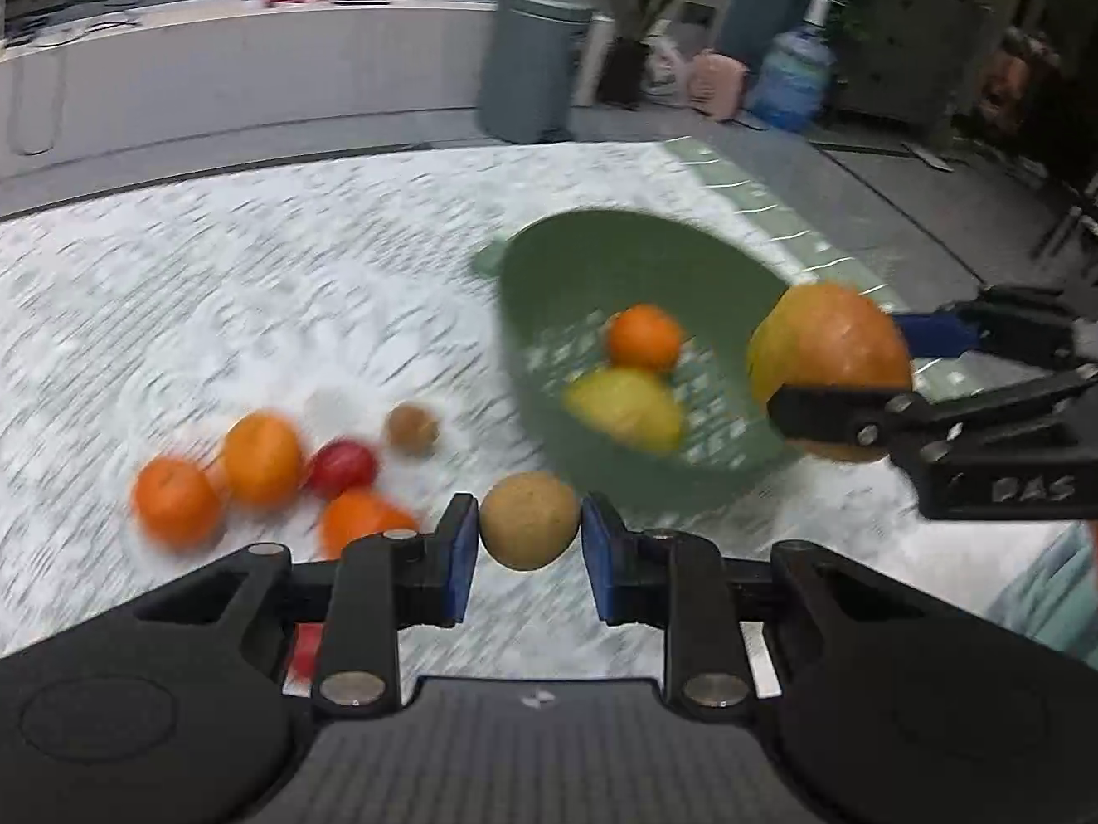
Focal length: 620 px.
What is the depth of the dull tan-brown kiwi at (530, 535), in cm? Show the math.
Actual size ≈ 2.6 cm
Edge pixels: (527, 472), (532, 571)
Size in the image = √((532 − 527)² + (571 − 472)²) = 99 px
Depth = focal length × actual size / size in the image = 620 × 2.6 / 99 = 16.3 cm
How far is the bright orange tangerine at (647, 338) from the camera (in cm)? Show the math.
Actual size ≈ 4.7 cm
Edge pixels: (606, 330), (682, 345)
Size in the image = √((682 − 606)² + (345 − 330)²) = 77 px
Depth = focal length × actual size / size in the image = 620 × 4.7 / 77 = 37.8 cm
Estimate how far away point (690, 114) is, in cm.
207.1
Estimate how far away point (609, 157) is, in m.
0.63
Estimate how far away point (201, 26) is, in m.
1.12
